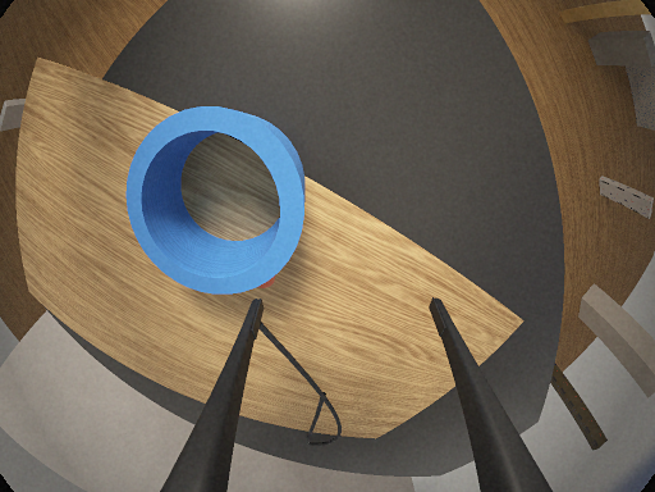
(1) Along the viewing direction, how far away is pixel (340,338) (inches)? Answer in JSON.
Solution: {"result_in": 8.6}
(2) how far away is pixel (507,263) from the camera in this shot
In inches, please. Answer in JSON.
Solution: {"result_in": 7.9}
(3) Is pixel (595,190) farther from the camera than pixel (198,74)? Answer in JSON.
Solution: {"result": true}
